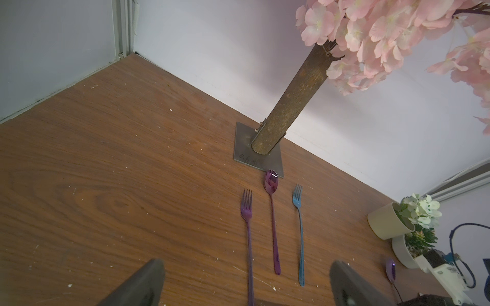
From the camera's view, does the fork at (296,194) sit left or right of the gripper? right
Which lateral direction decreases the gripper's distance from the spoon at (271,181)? right
